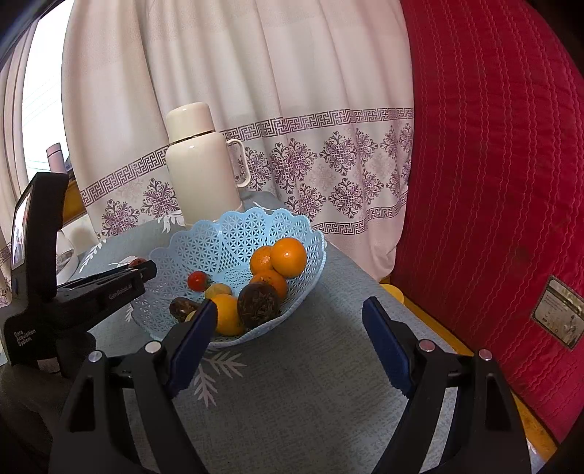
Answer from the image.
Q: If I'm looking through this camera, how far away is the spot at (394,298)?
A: Estimated at 20.3 centimeters.
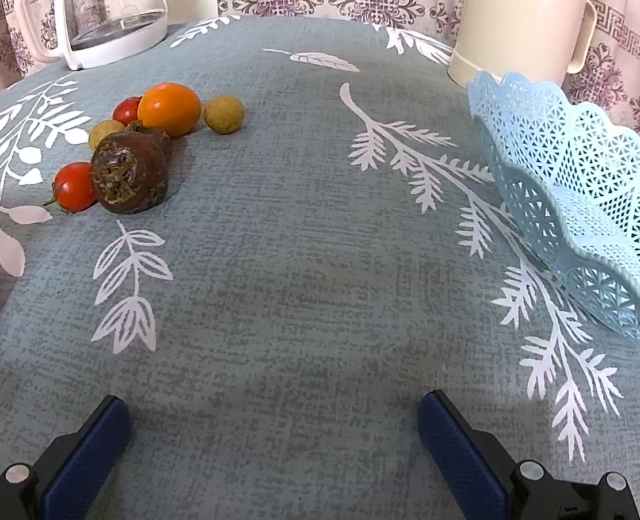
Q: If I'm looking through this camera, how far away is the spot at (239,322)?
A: Estimated at 12.2 centimeters.
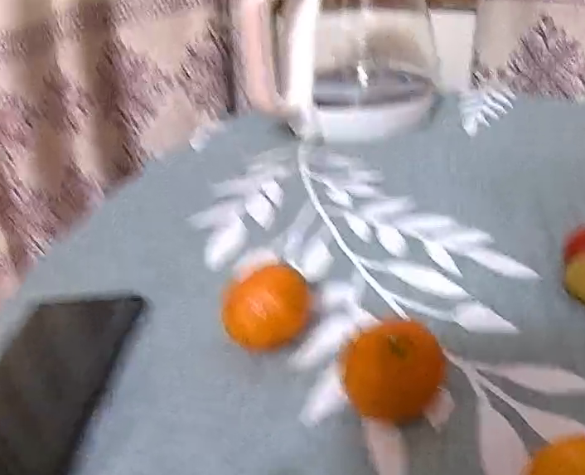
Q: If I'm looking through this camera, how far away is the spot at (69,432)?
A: Estimated at 18.2 centimeters.
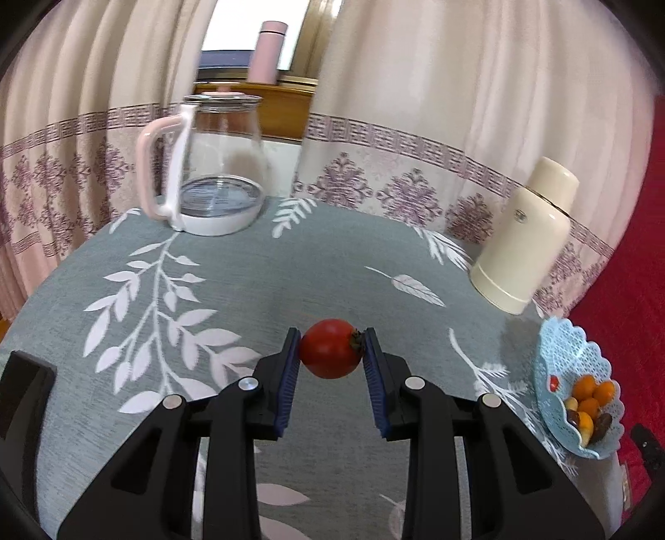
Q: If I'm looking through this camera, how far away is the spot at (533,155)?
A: Estimated at 42.7 centimeters.
